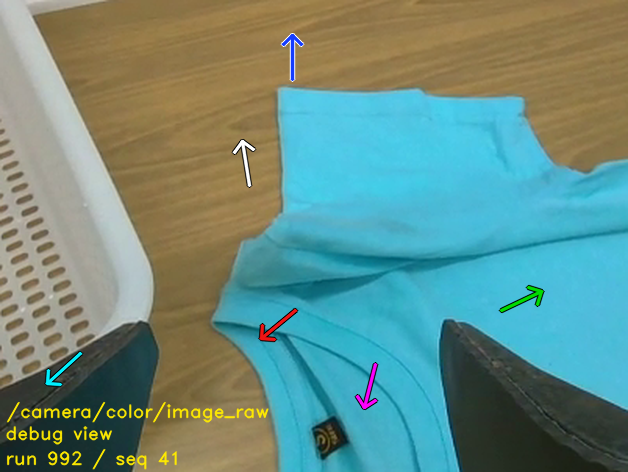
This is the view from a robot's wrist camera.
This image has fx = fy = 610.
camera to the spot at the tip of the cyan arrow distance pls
10.1 cm

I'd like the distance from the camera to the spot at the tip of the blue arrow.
45.1 cm

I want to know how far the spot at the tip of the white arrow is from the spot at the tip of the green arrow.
21.0 cm

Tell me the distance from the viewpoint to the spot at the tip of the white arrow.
40.8 cm

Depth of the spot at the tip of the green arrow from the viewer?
35.4 cm

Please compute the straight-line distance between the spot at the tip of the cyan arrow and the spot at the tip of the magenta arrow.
24.1 cm

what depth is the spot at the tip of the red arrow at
34.1 cm

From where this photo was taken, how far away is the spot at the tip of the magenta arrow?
32.1 cm

